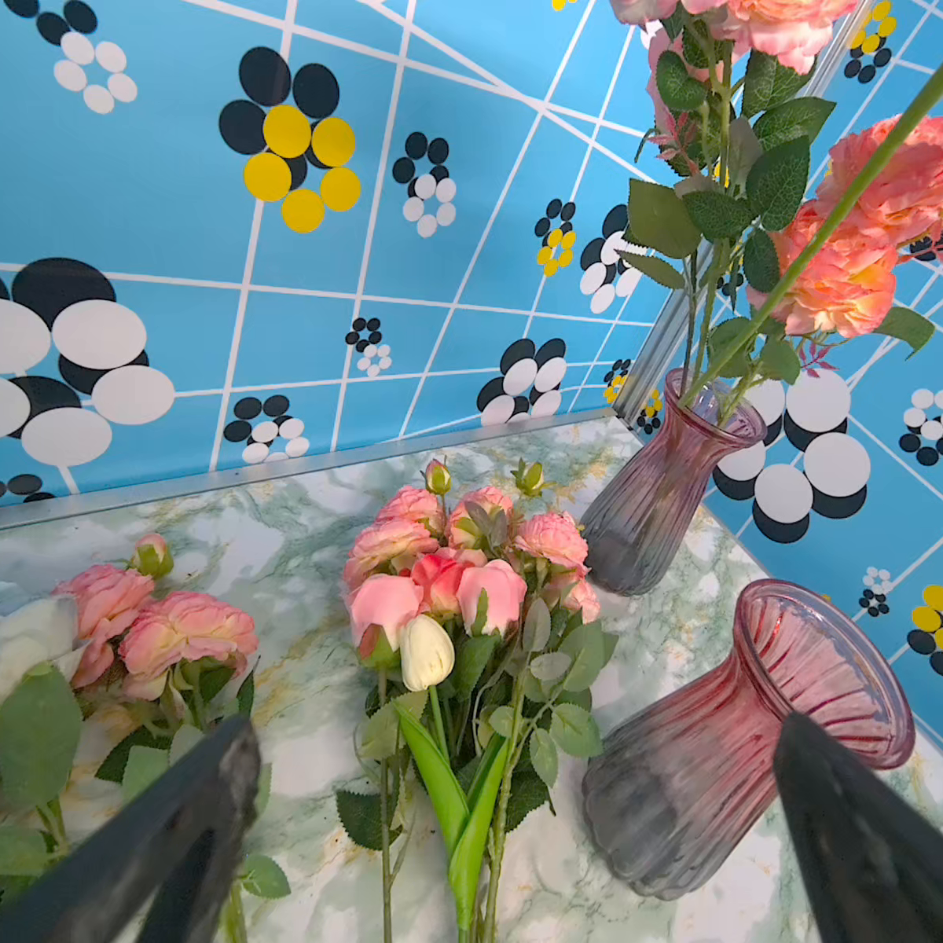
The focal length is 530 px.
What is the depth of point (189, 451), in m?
0.51
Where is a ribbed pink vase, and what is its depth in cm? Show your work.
Position in the image: (677, 787)
Edges: (586, 819), (872, 645)
Span in the image = √((872 − 586)² + (819 − 645)²) = 335 px
Real span ≈ 22.3 cm
Depth = focal length × real span ÷ span in the image = 530 × 22.3 ÷ 335 = 35.3 cm
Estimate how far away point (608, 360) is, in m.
0.84
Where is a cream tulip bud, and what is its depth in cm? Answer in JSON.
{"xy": [426, 640], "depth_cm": 36.7}
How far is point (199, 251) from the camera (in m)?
0.41
